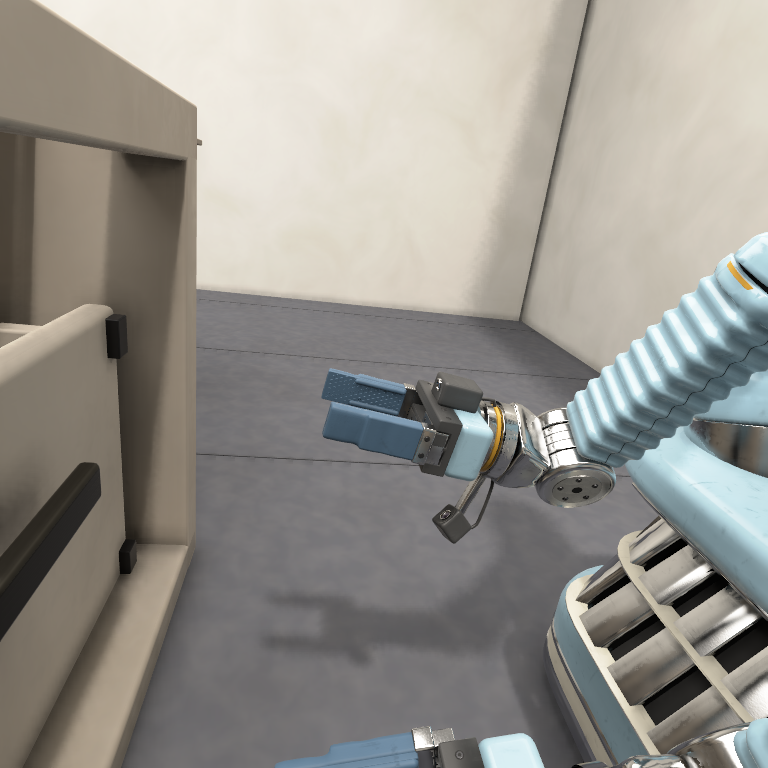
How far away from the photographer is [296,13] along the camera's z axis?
8.116 feet

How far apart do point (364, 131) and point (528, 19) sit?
3.179 ft

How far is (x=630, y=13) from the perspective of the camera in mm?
2261

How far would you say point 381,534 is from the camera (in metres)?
1.008

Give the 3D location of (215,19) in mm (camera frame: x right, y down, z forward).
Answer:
(-787, -1702, 2444)

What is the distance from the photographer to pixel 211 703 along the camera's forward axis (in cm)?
64.5

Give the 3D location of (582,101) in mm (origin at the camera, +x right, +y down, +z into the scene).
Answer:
(994, -1415, 2621)

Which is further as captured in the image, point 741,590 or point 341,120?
point 341,120

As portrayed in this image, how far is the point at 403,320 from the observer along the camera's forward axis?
2775mm

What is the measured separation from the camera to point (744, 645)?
50.5cm

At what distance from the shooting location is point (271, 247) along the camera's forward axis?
283.3cm

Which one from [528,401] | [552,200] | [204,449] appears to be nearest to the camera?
[204,449]

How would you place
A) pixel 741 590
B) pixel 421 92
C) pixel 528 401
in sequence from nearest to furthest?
pixel 741 590, pixel 528 401, pixel 421 92

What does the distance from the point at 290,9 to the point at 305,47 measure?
0.164 meters

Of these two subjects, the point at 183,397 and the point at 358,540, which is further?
the point at 358,540

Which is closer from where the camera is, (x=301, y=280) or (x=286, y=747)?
(x=286, y=747)

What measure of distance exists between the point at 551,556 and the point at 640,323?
4.433 ft

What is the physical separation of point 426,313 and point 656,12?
1.653 metres

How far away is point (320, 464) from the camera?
1.232 meters

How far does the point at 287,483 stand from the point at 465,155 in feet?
7.474

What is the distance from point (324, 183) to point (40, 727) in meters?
2.623

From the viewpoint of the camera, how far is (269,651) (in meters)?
0.727

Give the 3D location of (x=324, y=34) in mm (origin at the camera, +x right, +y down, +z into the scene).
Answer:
(-286, -1681, 2517)
